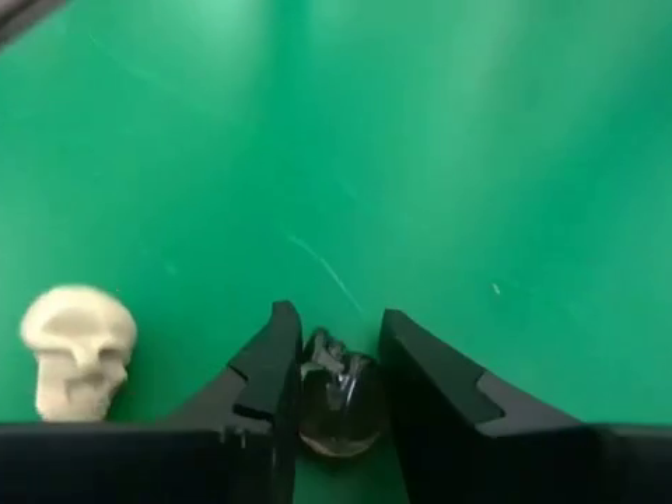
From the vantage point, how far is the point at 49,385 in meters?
0.078

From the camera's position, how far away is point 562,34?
0.179m

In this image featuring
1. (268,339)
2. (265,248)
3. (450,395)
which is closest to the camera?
(450,395)

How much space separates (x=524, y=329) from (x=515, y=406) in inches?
1.94

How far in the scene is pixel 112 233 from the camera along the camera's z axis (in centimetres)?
10.7

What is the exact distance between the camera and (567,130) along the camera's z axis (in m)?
0.149

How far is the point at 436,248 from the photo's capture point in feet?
0.376

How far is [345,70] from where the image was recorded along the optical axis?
0.505ft

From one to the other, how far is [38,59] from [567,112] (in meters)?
0.175

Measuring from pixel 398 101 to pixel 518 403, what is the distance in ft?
0.330

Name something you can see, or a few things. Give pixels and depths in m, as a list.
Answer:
- dark trinket [336,399]: 0.087 m

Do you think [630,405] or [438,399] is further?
[630,405]

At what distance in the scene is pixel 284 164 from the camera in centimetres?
12.3

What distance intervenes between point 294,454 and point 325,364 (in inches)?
0.78

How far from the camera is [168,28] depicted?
158 mm

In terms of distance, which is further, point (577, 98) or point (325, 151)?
point (577, 98)

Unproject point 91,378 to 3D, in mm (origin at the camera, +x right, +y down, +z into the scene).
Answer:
(-45, 23, 80)

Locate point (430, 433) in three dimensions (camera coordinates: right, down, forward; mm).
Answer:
(15, 29, 73)
